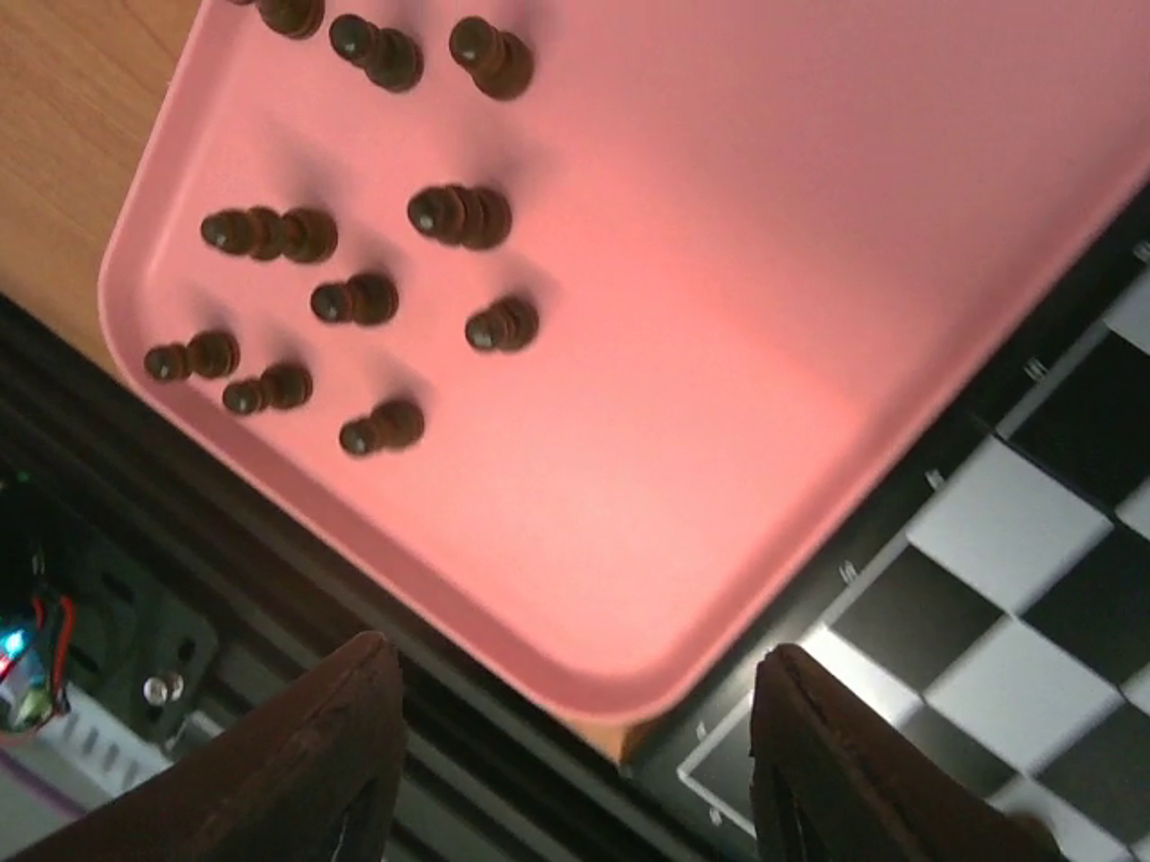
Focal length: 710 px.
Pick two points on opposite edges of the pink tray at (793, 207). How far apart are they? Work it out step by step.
Real size ≈ 24.9 cm
Edges: (117, 360), (983, 360)
Apparent size = 983 − 117 = 866 px
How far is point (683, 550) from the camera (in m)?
0.204
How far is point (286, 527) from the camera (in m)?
0.259
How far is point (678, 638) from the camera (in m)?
0.209
